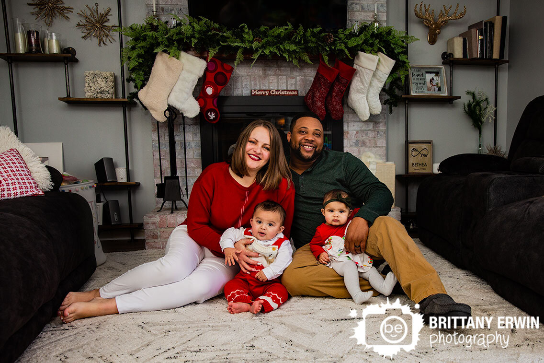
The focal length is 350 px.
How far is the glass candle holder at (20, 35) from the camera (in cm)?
270.7
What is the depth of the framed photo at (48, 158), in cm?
291.0
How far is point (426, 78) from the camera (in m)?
3.15
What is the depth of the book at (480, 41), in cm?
307.4
